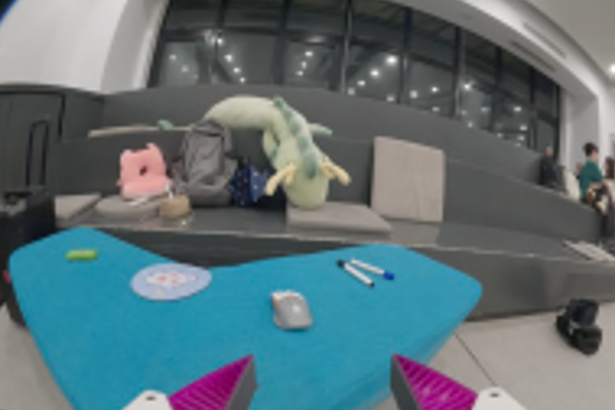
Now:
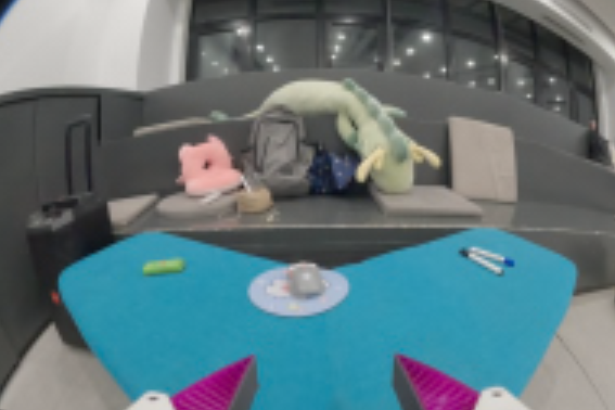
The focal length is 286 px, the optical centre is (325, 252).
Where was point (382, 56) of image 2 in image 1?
[336, 76]
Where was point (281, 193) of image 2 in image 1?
[202, 202]
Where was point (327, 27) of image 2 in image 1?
[286, 44]
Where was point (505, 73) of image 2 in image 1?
[461, 98]
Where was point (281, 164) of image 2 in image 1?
[204, 174]
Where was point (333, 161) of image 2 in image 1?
[252, 174]
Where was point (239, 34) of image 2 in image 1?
[202, 44]
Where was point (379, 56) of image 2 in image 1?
[332, 76]
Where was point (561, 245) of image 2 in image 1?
[480, 266]
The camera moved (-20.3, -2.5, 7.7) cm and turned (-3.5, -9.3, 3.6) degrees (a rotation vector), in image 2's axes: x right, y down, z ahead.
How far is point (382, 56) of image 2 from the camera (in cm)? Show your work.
Same point in image 1: (336, 76)
Lens distortion: too large to triangulate
Estimated depth ≈ 243.1 cm
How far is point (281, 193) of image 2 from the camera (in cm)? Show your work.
Same point in image 1: (202, 202)
Lens distortion: too large to triangulate
Estimated depth ≈ 128.1 cm
